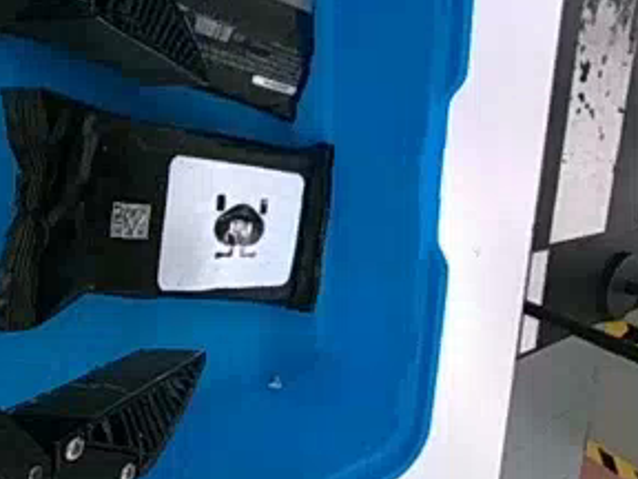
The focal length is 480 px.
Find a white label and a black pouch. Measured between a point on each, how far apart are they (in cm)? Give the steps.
White label: pixel (233, 202), depth: about 21.2 cm
Black pouch: pixel (165, 211), depth: about 19.4 cm
Offset in the image plane: about 2.3 cm
Depth offset = 21.2 - 19.4 = 1.8 cm
Straight-line distance = sqrt(offset in the image plane^2 + depth offset^2) = sqrt(2.3^2 + 1.8^2) = 2.9 cm
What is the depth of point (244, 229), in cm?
21.8
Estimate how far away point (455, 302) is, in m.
0.367
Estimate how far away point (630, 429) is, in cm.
220.3
